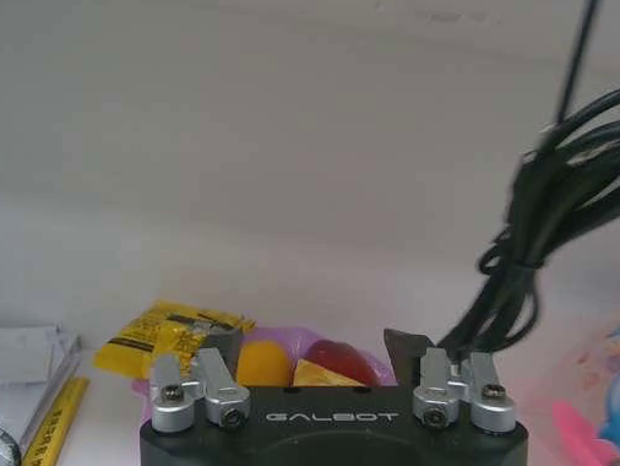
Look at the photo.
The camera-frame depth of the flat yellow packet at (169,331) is 36.7cm.
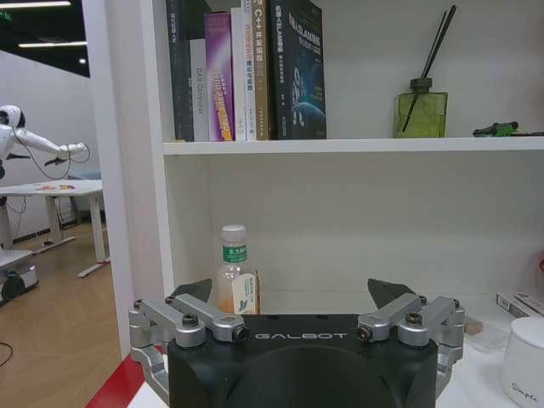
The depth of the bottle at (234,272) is 55.5cm.
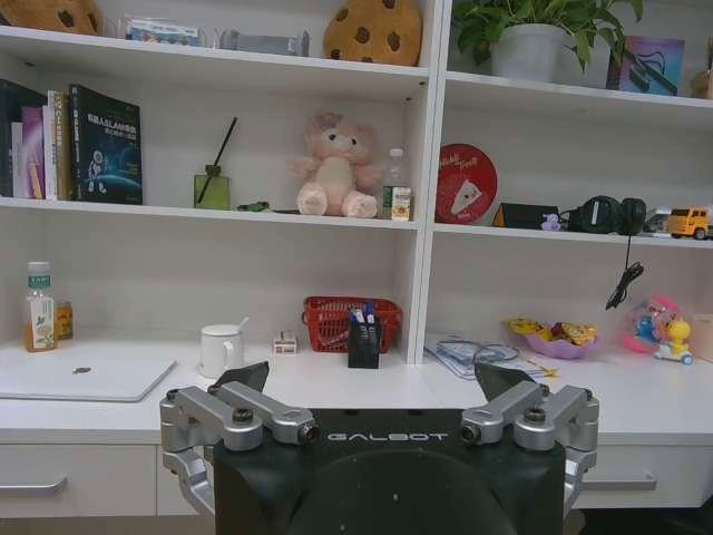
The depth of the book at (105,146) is 103.5cm.
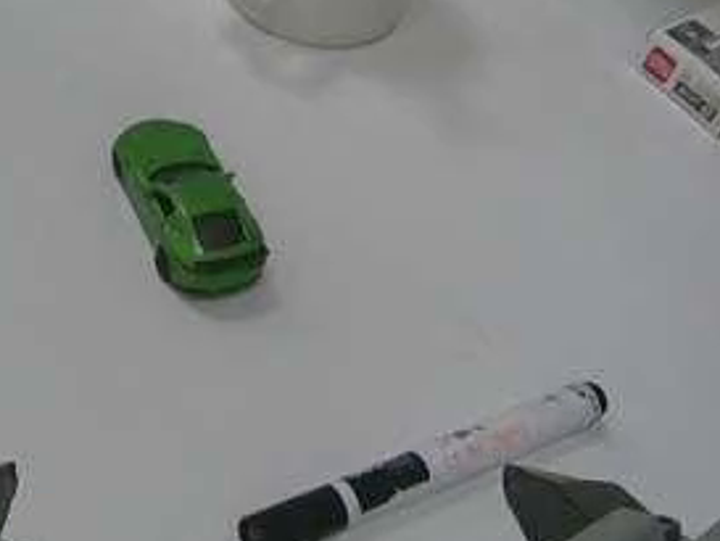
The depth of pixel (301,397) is 35.9cm.
